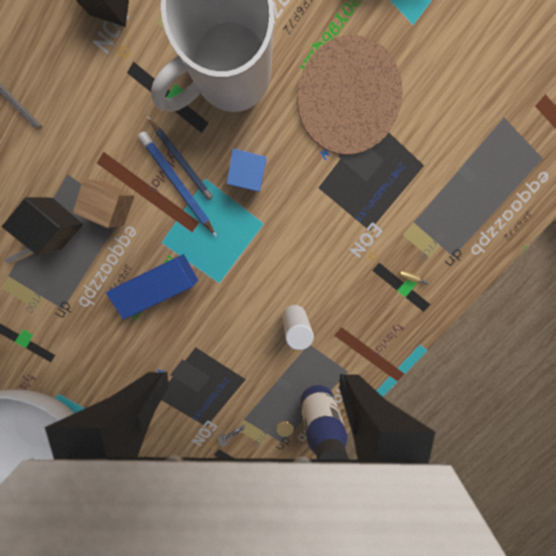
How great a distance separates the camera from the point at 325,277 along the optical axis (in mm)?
327

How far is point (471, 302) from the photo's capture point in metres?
0.34

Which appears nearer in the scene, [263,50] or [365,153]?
[263,50]

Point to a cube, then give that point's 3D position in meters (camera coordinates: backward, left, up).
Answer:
(103, 204), at (-0.267, 0.159, 0.067)

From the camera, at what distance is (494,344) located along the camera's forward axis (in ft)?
4.29

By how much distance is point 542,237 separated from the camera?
1.19m

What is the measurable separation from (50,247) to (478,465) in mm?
1970

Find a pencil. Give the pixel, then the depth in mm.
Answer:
(175, 180), 287 mm

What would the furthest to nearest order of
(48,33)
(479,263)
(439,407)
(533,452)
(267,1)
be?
1. (533,452)
2. (439,407)
3. (479,263)
4. (48,33)
5. (267,1)

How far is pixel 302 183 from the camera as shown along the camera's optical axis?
301 mm

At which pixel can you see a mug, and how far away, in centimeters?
[217,49], 26.5 centimeters

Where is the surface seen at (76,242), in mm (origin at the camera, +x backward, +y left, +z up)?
(-307, 210, 37)

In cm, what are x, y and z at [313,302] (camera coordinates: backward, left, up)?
(-33.4, -4.0, -2.8)

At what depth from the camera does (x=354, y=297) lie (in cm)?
33.4

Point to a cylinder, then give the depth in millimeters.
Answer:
[297, 328], 279 millimeters

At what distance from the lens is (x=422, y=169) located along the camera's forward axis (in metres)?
0.30

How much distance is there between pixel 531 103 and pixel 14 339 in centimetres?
60.0

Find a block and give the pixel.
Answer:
(246, 170)

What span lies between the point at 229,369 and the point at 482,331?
4.405 feet

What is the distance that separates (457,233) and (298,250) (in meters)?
0.17

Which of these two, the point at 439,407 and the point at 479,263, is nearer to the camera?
the point at 479,263

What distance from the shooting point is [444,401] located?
137.4cm

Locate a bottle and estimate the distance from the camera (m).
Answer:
[324, 423], 0.300 m
